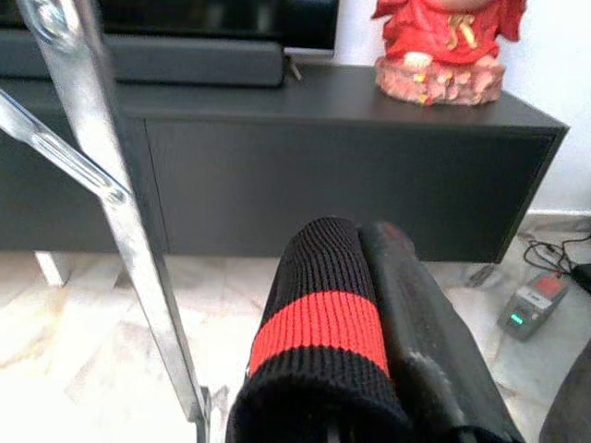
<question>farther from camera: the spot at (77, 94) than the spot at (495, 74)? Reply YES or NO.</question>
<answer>NO</answer>
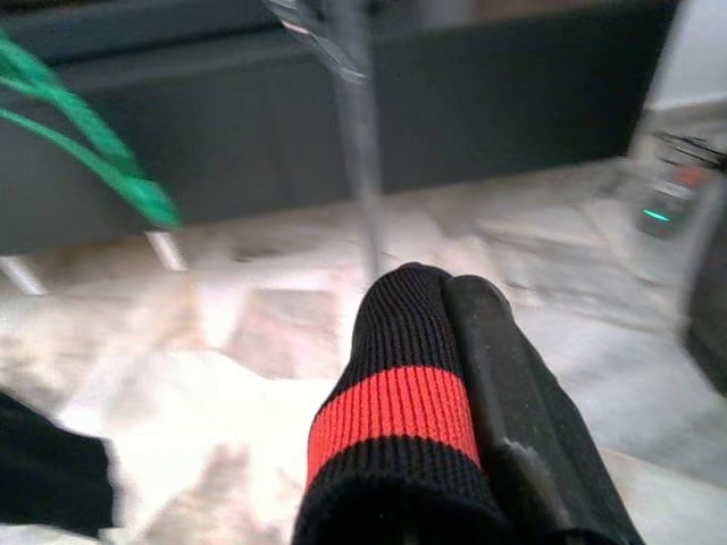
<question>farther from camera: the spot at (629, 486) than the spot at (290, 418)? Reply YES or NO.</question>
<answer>NO</answer>
